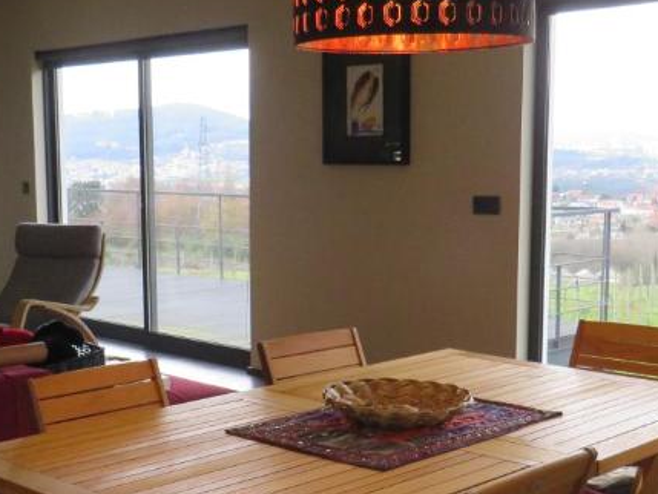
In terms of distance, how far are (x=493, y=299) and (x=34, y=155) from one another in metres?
4.33

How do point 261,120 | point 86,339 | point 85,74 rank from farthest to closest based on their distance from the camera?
point 85,74
point 261,120
point 86,339

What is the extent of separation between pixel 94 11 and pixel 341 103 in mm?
2549

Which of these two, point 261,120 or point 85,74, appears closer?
point 261,120

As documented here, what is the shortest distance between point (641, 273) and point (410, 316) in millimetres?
1268

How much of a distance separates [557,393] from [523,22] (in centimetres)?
121

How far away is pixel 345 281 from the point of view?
6.12 m

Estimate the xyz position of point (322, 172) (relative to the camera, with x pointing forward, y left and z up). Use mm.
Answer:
(6200, 37, 412)

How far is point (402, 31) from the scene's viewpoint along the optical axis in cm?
225

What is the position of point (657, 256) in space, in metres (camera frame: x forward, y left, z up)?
(4.96, -1.47, -0.05)

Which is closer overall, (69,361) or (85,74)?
(69,361)

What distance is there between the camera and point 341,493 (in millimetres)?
2234

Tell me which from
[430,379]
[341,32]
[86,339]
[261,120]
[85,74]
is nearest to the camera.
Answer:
[341,32]

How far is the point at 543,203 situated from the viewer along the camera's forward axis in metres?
5.30

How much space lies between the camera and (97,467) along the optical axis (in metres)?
2.39

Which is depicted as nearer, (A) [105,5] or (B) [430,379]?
(B) [430,379]

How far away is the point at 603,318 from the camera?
204 inches

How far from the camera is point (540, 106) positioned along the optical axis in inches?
206

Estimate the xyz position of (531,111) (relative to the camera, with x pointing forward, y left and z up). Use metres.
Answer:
(5.25, -0.95, 0.63)

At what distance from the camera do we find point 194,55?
23.6 ft

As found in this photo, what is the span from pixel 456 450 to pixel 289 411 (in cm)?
57

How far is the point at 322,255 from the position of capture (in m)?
6.24

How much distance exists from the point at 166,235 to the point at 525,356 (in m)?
3.24
